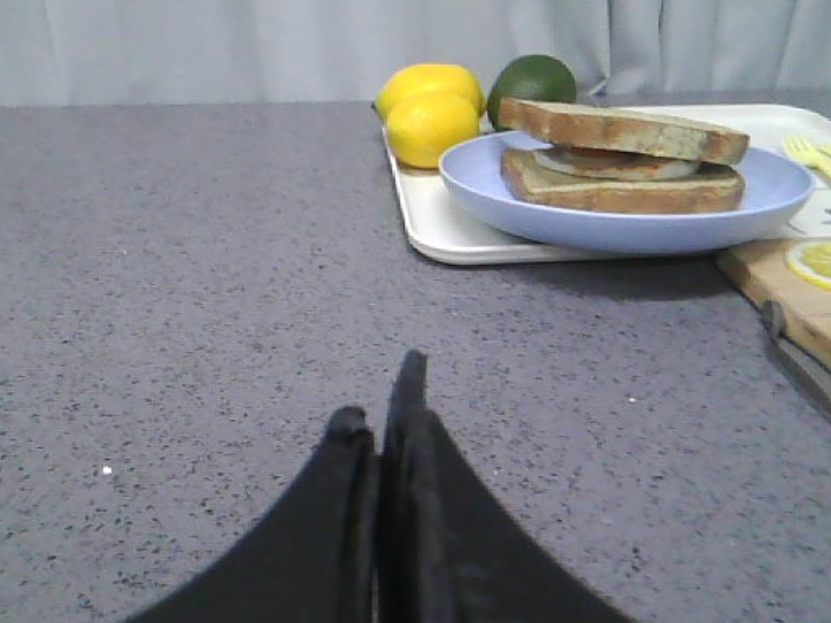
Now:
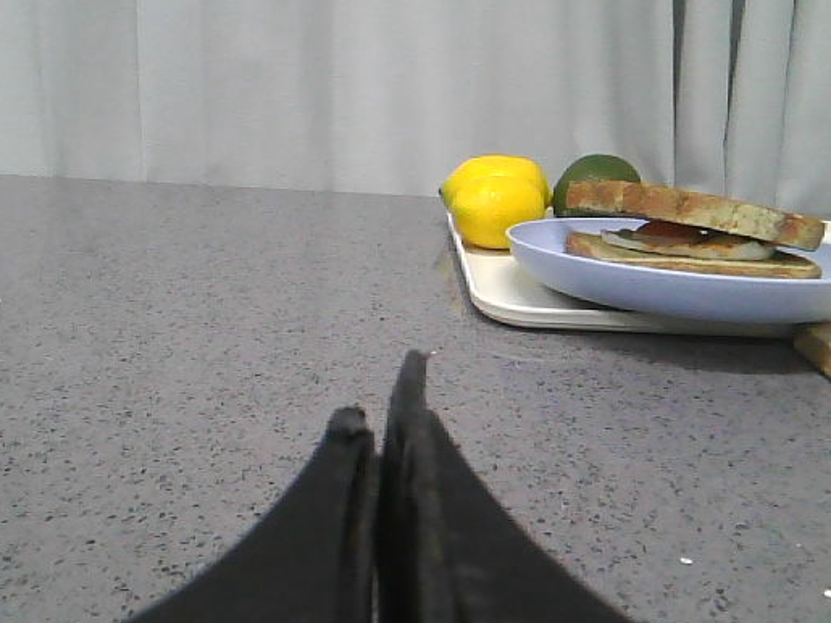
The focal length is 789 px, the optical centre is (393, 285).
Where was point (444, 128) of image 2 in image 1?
[375, 28]
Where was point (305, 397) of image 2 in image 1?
[249, 371]
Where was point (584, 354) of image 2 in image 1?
[518, 291]
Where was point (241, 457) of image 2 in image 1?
[190, 447]
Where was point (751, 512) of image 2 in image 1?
[666, 461]
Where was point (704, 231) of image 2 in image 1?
[630, 154]
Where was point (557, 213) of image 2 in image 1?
[492, 123]
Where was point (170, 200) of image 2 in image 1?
[95, 130]
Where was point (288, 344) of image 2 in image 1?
[228, 306]
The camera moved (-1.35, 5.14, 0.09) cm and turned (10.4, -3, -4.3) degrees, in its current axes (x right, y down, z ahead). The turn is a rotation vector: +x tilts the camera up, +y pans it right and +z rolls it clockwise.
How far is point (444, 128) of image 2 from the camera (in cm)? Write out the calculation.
Same point in image 1: (375, 28)
Lens distortion: small
Without the rotation = (375, 28) rotated by (-10.4, 3, 4.3) degrees = (430, 180)
Disparity in y = 180 - 128 = 52 px
Pixels from centre = 180 - 285 = -105 px
Depth = (focal length * move down - pixels from centre * move ahead) / disparity = (789 * 5.14 - (-105) * 0.09) / 52 = (4055.46 - (-9.45)) / 52 = 4064.91 / 52 = 78.2 cm
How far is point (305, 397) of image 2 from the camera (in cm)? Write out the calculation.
Same point in image 1: (249, 371)
Lens distortion: small
Without the rotation = (249, 371) rotated by (-10.4, 3, 4.3) degrees = (275, 509)
Disparity in y = 509 - 397 = 112 px
Pixels from centre = 509 - 285 = 224 px
Depth = (focal length * move down - pixels from centre * move ahead) / disparity = (789 * 5.14 - 224 * 0.09) / 112 = (4055.46 - 20.16) / 112 = 4035.3 / 112 = 36.0 cm
